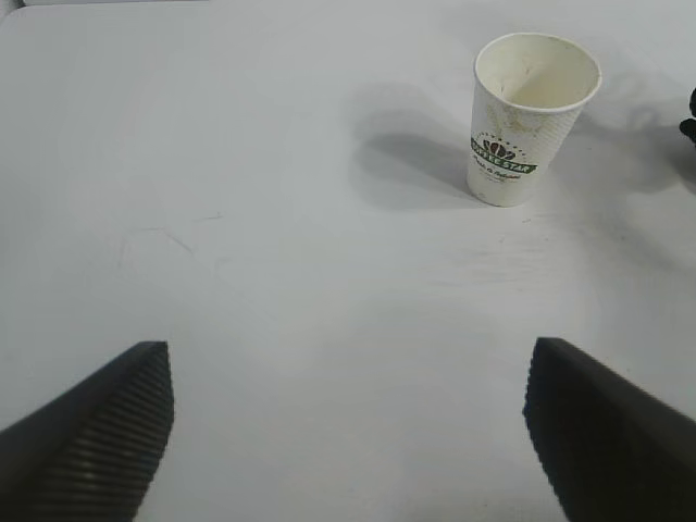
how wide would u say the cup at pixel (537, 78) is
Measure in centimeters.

about 7.4 centimeters

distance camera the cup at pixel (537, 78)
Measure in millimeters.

about 421 millimeters

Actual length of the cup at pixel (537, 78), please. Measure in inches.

about 5.0 inches

